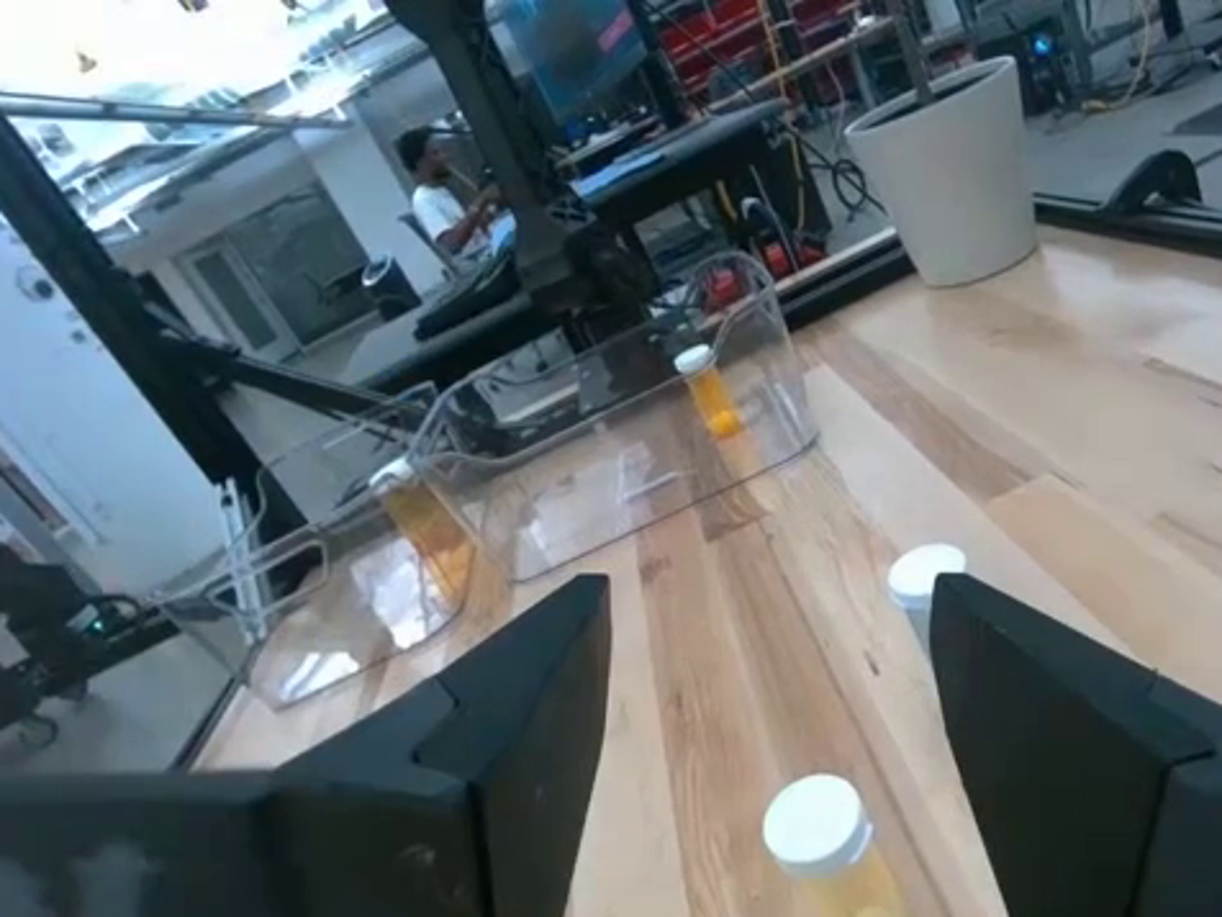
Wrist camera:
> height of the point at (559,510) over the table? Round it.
Its height is 3 cm.
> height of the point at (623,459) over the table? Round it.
It's 5 cm up.
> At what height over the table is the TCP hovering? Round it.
I'd estimate 18 cm.
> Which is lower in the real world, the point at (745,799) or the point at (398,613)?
It's the point at (745,799).
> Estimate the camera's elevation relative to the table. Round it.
The camera is at 25 cm.
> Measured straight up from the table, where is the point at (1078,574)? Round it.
Its height is 0 cm.
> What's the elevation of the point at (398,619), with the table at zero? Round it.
It's 2 cm up.
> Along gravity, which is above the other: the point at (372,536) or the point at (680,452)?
It's the point at (372,536).
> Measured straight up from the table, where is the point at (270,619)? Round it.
Its height is 5 cm.
